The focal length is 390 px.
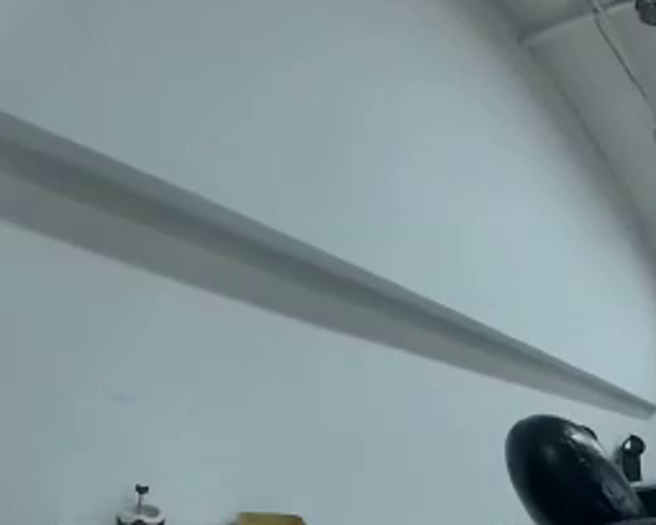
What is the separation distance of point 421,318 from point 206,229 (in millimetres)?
794

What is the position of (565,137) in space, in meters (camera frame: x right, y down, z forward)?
(1.404, -0.868, 2.128)

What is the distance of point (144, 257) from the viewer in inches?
39.18

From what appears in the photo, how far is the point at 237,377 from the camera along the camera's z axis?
3.413 feet

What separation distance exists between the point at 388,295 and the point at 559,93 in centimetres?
197.0

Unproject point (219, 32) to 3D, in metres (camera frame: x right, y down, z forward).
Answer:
(-0.306, -0.581, 1.010)

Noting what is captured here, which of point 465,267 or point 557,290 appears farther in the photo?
point 557,290

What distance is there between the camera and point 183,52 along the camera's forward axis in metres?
0.951

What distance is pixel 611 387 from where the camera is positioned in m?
2.114

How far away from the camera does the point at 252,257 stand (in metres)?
1.130

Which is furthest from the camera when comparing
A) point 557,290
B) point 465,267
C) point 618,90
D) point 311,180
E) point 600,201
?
point 600,201

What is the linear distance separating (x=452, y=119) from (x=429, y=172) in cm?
31.4

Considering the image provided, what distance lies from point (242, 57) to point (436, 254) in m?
0.828

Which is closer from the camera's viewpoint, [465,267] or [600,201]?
[465,267]

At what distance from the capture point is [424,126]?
138.9cm

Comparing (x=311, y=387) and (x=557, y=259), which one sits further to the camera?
(x=557, y=259)

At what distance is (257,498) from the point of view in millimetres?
979

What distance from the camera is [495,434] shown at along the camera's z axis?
4.984 ft

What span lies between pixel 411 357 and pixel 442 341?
0.177m

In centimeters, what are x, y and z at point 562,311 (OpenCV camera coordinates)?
(120.8, 22.7, 176.6)

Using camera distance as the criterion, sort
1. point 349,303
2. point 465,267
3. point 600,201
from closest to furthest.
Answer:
point 349,303 < point 465,267 < point 600,201

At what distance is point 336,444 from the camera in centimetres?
113.1

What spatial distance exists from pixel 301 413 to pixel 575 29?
2.415 meters
